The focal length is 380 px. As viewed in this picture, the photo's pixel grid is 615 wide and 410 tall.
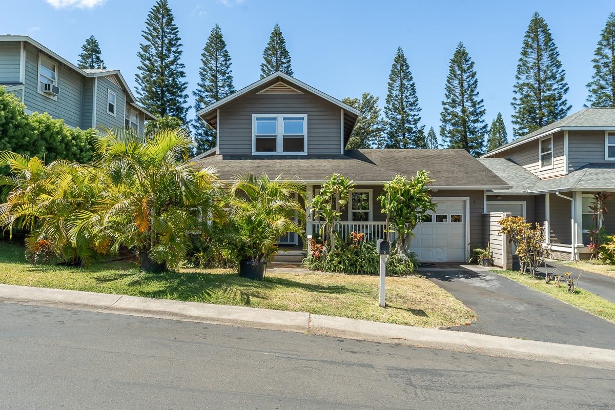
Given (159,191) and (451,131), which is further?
(451,131)

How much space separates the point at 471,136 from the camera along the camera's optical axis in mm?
39844

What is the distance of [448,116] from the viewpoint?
40312 mm

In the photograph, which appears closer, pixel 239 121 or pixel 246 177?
pixel 246 177

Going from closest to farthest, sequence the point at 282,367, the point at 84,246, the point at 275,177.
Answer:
the point at 282,367 → the point at 84,246 → the point at 275,177

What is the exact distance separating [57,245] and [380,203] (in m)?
10.4

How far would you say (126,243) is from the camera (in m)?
8.29

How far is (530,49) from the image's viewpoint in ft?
118

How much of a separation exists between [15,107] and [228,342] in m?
11.5

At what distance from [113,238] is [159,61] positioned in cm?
3312

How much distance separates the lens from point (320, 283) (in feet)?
31.8

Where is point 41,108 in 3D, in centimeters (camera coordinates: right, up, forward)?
(-1284, 464, 1823)

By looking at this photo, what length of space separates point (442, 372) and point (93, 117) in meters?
23.1

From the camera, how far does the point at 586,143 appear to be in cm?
1720

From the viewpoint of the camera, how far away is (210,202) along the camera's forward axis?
8.76 m

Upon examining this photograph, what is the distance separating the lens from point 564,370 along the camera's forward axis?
489cm

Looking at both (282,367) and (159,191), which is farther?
(159,191)

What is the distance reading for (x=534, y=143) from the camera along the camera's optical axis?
65.1 feet

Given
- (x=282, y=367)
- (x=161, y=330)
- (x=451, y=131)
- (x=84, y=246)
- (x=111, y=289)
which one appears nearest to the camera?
(x=282, y=367)

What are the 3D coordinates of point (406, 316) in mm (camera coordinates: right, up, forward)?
(1791, -2023, 6852)

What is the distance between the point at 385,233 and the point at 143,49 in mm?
34078

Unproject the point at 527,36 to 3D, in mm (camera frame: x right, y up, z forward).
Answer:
(21030, 16133, 36062)

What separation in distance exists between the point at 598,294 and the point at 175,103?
36317 mm
